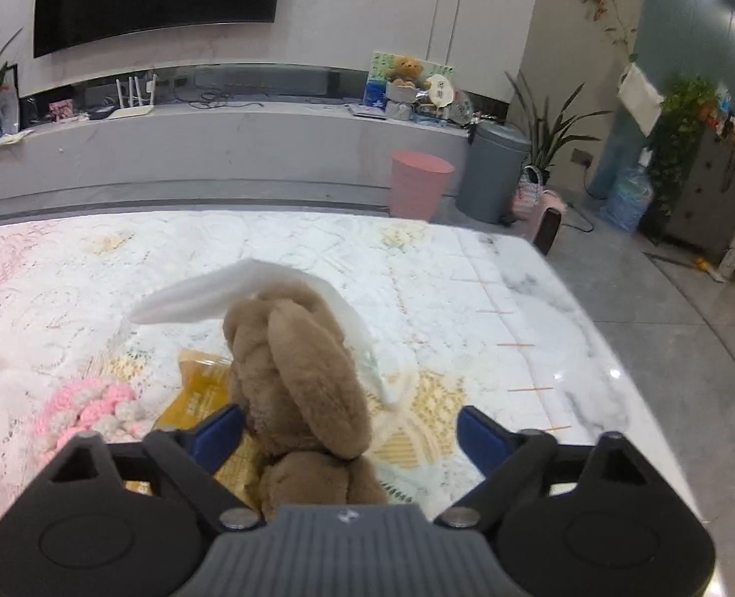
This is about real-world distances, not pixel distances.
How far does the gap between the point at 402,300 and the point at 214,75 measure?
5.401ft

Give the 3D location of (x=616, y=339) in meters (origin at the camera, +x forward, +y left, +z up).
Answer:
(1.066, -0.845, -0.124)

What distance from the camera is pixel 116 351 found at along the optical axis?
0.756 ft

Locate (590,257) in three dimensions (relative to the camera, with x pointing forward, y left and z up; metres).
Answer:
(1.527, -1.038, 0.204)

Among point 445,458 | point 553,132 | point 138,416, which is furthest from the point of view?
point 553,132

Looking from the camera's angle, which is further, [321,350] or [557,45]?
[557,45]

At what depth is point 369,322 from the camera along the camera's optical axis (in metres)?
0.300

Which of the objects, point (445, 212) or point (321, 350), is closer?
point (321, 350)

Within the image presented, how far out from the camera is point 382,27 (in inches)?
53.80

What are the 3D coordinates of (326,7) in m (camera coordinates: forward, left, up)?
(1.267, 0.162, 1.274)

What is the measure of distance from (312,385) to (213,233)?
0.297m

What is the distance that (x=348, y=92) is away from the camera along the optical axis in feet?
5.213

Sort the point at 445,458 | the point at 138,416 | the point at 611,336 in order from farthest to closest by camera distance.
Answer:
1. the point at 611,336
2. the point at 445,458
3. the point at 138,416

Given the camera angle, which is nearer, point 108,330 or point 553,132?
point 108,330

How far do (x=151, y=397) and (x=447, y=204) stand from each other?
154.5 centimetres

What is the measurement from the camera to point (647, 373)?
3.139ft

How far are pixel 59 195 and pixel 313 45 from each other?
1.341 m

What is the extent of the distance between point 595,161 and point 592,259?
2.982 ft

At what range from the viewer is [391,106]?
1.518 meters

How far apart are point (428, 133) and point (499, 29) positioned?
72.9cm

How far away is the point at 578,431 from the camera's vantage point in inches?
9.60

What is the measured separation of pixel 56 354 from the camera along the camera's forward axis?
0.213 meters

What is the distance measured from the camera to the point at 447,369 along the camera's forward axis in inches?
10.79
